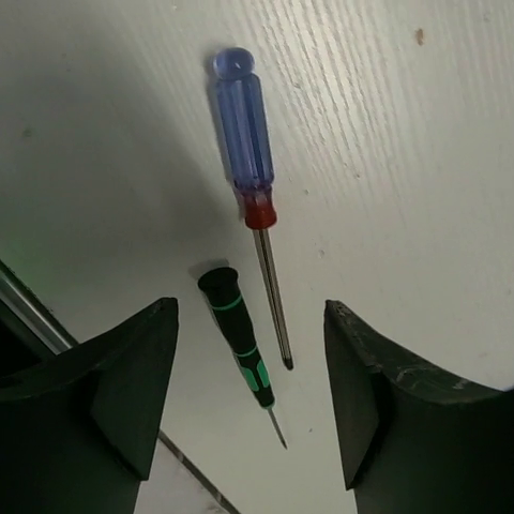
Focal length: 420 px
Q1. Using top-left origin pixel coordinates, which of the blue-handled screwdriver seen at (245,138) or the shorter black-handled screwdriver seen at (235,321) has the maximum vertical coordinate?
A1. The shorter black-handled screwdriver

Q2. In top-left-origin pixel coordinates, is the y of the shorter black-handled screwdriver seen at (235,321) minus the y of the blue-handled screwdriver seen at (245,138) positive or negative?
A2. Positive

